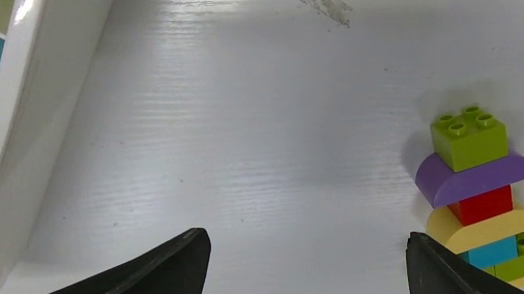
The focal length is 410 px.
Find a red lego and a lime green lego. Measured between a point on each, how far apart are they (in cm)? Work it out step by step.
Red lego: at (492, 203), depth ≈ 24.2 cm
Lime green lego: at (469, 139), depth ≈ 22.0 cm
Difference across the image ≈ 4.2 cm
Depth difference = 24.2 − 22.0 = 2.2 cm
Straight-line distance = √(difference across the image² + depth difference²) = √(4.2² + 2.2²) = 4.7 cm
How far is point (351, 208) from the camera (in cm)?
26.8
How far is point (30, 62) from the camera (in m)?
0.123
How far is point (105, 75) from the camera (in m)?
0.212
